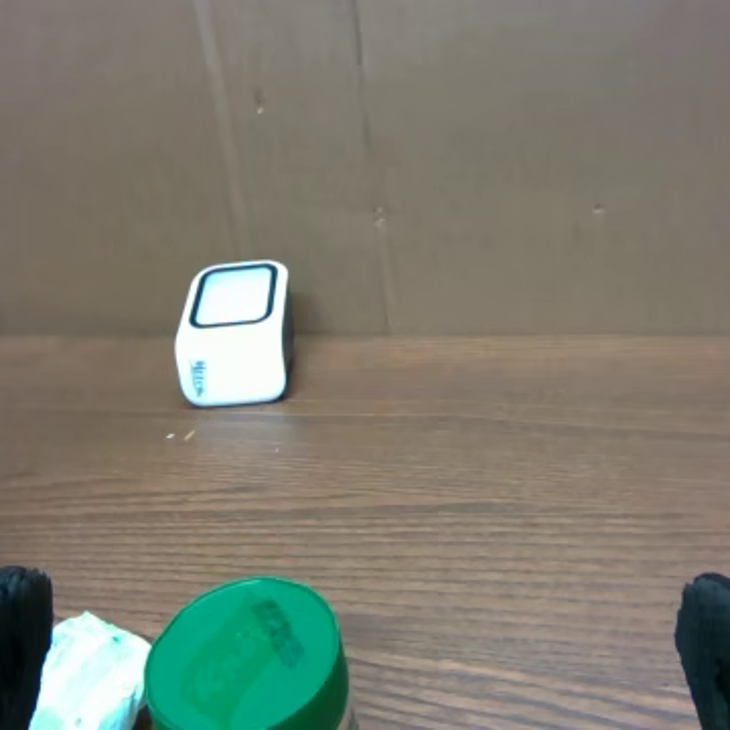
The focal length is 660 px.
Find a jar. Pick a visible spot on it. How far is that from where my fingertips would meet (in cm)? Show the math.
Where the fingertips would meet: at (366, 604), depth ≈ 9.5 cm
Jar: at (244, 672), depth ≈ 21.1 cm
Ahead = object depth − fingertip depth = 21.1 − 9.5 = 11.6 cm
Right of the fingertips ≈ -3.9 cm
Down from the fingertips ≈ 6.5 cm
Distance = √(ahead² + right² + down²) = √(11.6² + (-3.9)² + 6.5²) = 13.9 cm
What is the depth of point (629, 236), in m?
0.560
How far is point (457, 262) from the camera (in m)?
0.610
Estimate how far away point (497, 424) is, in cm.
48.2
